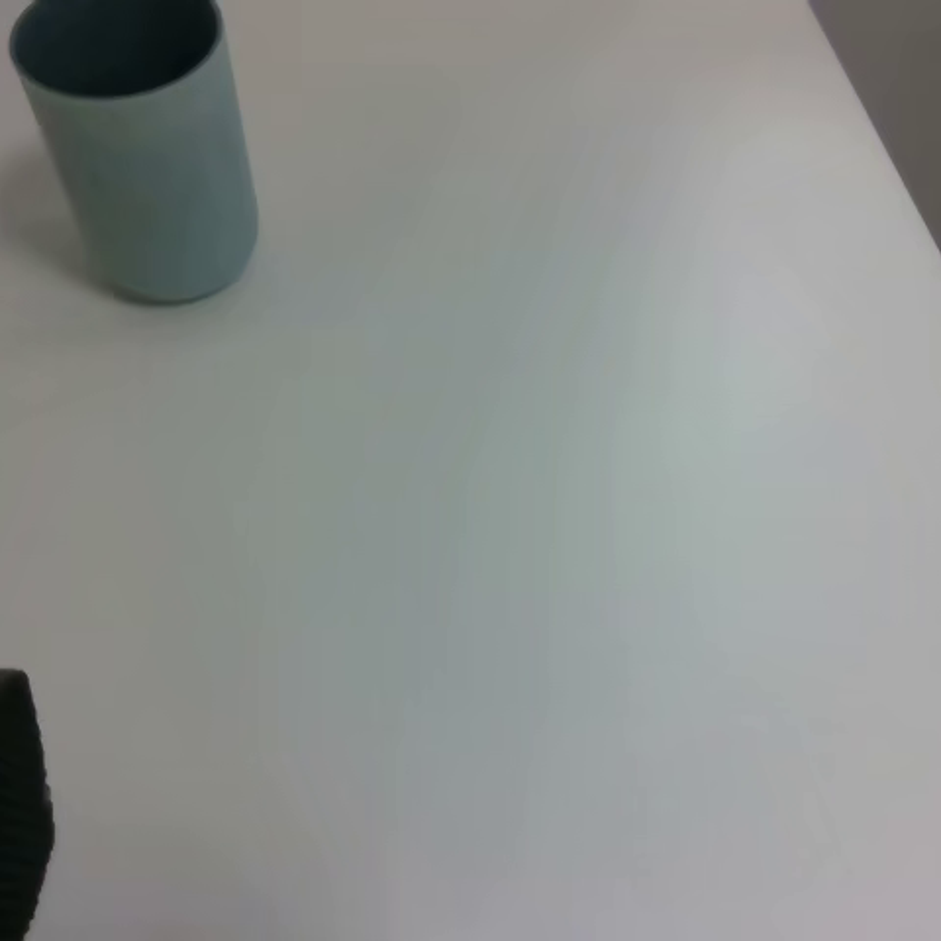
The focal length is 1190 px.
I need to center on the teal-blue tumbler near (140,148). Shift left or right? Left
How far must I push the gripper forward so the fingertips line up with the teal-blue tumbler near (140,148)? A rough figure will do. 32cm
